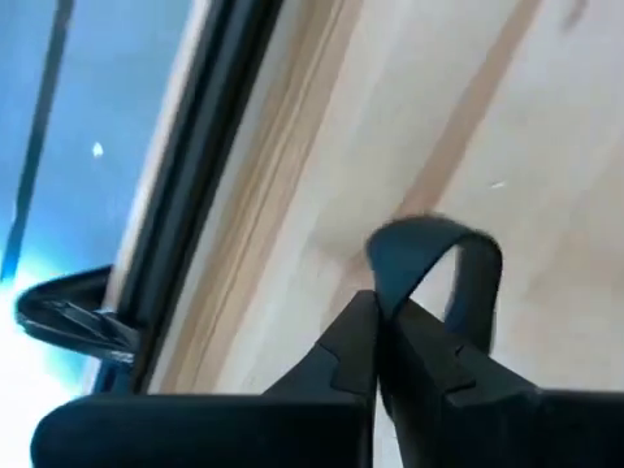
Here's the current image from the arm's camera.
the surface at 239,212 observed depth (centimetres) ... 20
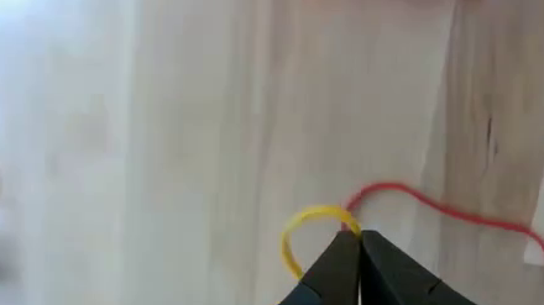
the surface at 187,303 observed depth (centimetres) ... 20
